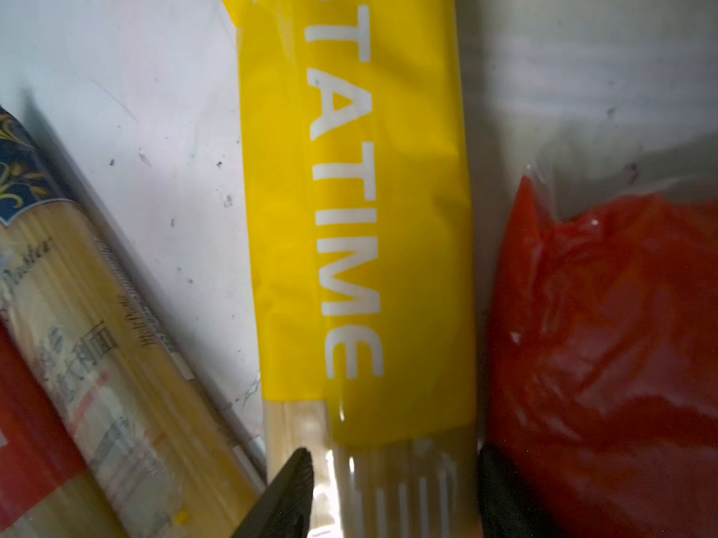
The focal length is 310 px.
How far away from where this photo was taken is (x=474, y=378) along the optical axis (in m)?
0.08

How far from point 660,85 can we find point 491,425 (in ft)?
0.31

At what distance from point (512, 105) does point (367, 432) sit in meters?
0.10

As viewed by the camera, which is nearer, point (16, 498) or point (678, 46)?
point (678, 46)

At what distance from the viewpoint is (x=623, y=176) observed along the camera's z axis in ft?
0.27

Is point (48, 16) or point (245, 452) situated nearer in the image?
point (245, 452)

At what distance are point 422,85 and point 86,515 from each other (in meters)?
0.23

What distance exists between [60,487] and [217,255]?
13.2cm

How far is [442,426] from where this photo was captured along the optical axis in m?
0.08

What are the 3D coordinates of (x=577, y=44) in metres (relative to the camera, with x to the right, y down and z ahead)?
(0.061, -0.058, 0.085)

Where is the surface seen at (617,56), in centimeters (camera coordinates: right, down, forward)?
(7.0, -5.3, 8.1)

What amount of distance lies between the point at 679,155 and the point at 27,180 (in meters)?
0.27

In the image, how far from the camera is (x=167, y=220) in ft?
0.54

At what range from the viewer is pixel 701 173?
7.4cm

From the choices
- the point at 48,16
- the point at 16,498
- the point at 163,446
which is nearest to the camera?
the point at 163,446

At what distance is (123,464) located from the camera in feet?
0.49

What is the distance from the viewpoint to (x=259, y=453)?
0.486ft

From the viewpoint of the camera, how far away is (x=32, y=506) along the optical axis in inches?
6.35

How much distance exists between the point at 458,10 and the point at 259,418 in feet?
0.54

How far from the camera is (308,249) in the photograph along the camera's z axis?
85mm

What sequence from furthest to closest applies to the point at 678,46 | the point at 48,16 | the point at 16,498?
the point at 48,16
the point at 16,498
the point at 678,46

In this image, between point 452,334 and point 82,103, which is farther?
point 82,103

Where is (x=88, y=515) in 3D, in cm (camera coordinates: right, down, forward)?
(-13.0, 11.2, 16.3)
